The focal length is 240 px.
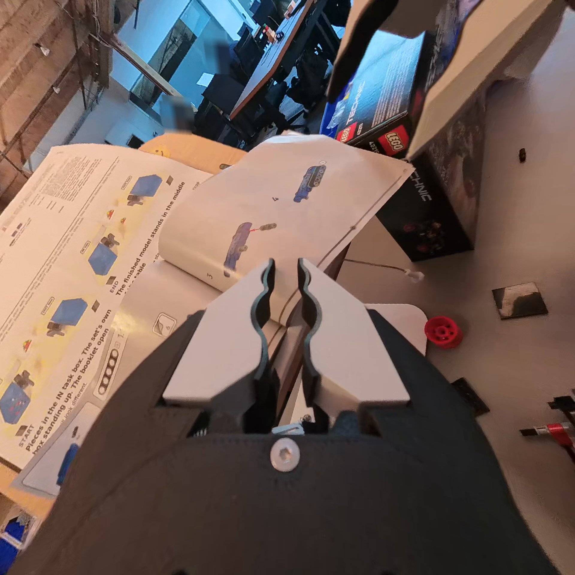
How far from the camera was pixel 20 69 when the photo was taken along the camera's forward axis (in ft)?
13.046

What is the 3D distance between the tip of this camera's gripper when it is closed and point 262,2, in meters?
4.113

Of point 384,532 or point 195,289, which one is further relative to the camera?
point 195,289

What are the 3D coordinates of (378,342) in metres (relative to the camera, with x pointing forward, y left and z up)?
(0.080, -0.030, -0.018)

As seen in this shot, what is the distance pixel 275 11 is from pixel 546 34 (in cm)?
383.9

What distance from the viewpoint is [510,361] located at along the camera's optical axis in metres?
0.219

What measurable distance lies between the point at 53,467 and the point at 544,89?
627 millimetres

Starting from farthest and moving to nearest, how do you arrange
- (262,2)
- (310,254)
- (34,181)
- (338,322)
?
(262,2) → (34,181) → (310,254) → (338,322)

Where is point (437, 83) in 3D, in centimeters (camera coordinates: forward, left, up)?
(10.6, -6.6, 9.0)

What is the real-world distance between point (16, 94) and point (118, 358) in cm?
686.3

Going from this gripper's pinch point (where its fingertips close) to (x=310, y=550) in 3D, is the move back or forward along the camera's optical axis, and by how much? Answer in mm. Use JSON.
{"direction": "back", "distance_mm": 114}

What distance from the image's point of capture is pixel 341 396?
6.5 cm

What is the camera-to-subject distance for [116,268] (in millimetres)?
215

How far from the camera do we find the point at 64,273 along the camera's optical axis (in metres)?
0.221

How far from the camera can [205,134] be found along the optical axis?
316.9cm

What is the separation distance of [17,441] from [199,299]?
181 millimetres

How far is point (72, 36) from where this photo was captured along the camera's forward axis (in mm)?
4365

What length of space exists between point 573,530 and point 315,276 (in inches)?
9.83

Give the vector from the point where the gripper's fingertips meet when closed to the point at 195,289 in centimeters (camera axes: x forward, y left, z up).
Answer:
(3.3, 7.1, -1.7)

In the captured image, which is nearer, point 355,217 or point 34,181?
point 355,217

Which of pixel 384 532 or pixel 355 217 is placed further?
pixel 355 217

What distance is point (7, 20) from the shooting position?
11.120 ft

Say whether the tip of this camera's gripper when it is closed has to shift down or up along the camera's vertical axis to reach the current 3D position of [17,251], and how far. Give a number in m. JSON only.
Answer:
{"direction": "up", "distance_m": 0.022}

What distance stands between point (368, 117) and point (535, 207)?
0.210m

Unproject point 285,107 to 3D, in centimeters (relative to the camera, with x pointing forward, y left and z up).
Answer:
(351.7, 2.4, 262.6)

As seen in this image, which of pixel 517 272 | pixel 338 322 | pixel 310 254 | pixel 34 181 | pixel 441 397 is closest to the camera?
pixel 441 397

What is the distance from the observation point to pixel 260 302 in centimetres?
10.1
